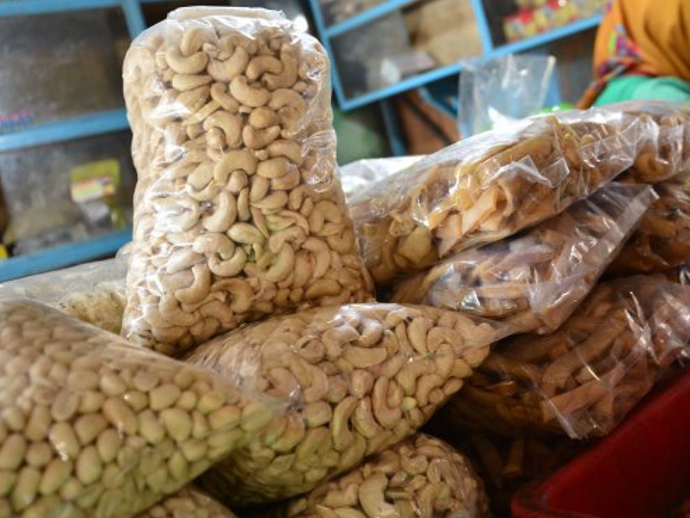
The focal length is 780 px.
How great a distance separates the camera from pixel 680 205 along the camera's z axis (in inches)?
39.8

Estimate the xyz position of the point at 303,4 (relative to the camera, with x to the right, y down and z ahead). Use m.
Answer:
(-0.23, -1.44, 4.44)

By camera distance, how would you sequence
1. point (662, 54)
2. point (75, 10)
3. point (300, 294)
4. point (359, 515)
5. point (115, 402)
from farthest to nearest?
point (75, 10)
point (662, 54)
point (300, 294)
point (359, 515)
point (115, 402)

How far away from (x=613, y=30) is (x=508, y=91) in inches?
17.1

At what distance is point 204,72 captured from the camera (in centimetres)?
77

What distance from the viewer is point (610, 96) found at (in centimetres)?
244

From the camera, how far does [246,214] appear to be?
0.76 meters

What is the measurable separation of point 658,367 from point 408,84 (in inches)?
129

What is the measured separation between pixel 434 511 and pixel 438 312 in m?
0.19

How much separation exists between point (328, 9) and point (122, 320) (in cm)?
369

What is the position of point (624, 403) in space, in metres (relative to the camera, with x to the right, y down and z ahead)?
(0.30, 0.16, 0.82)

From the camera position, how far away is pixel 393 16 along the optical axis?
13.4 feet

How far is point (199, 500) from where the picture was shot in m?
0.60

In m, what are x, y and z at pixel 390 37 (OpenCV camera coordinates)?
(0.25, -1.19, 4.16)

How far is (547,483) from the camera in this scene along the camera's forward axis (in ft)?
2.29

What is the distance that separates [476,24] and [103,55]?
1810 millimetres

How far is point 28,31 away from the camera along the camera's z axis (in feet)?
11.9

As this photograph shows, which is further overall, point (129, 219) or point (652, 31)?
point (129, 219)

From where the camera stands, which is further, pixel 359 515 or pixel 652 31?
pixel 652 31

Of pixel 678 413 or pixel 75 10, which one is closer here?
pixel 678 413

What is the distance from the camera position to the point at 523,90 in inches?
110

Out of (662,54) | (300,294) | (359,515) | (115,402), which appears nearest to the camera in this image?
(115,402)

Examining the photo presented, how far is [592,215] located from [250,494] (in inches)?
19.5
